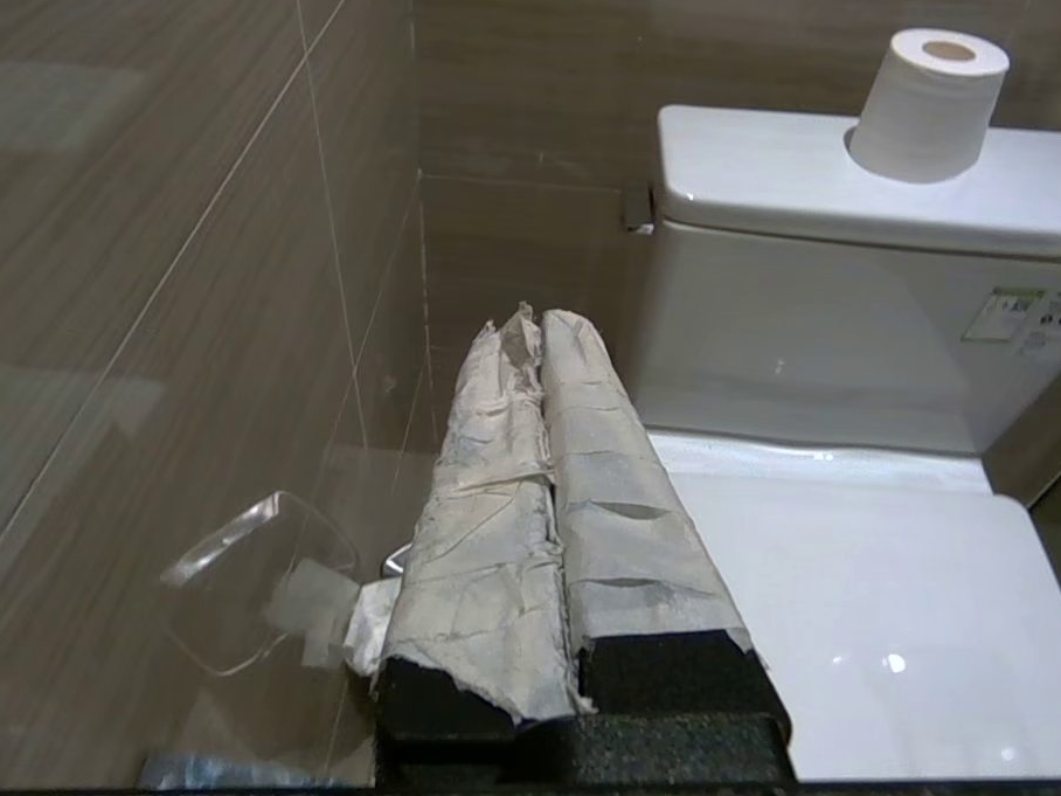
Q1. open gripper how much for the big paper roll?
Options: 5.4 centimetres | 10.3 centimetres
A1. 10.3 centimetres

